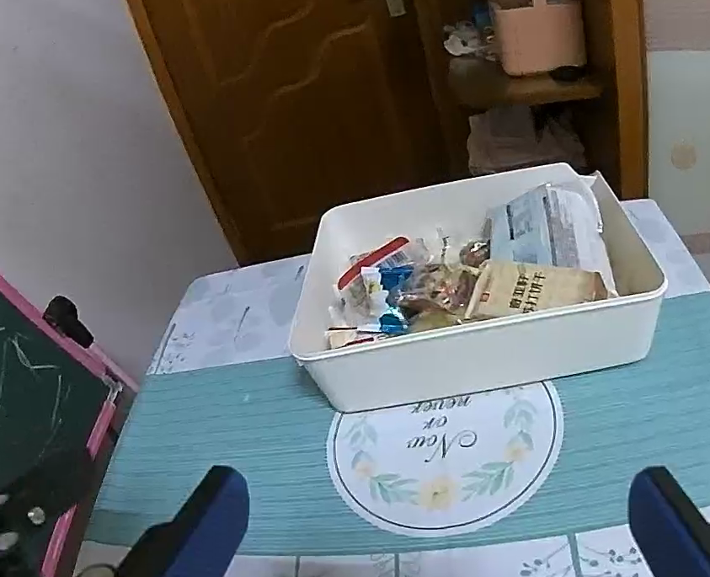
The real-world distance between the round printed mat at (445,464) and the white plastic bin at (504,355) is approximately 10.1 centimetres.
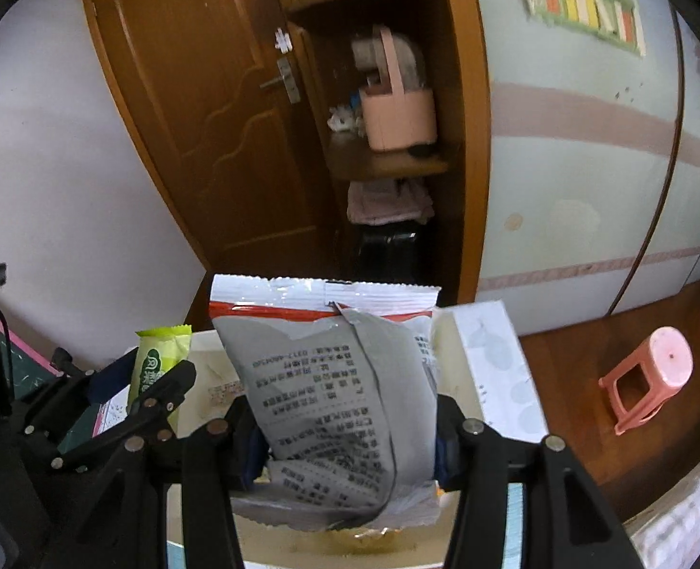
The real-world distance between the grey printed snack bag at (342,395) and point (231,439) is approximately 3.6 centimetres.
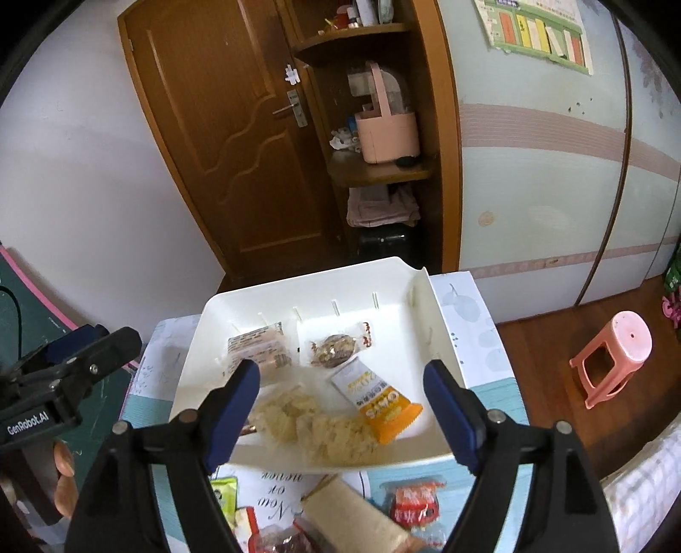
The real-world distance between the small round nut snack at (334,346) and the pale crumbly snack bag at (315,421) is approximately 10.0 centimetres.
